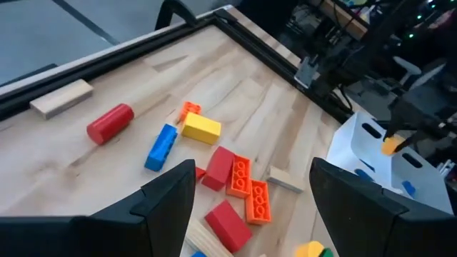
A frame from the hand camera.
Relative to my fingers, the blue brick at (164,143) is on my left.
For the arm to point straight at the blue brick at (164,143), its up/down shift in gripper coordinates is 7.4 cm down.
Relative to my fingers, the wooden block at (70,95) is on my left.
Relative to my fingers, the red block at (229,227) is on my left.
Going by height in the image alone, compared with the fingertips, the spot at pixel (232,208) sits lower.
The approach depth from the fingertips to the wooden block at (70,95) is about 22.4 cm.
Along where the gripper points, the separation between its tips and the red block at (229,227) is 14.6 cm.
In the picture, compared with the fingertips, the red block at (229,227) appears lower.
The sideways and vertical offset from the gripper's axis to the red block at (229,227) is 1.2 cm left and 16.8 cm down.
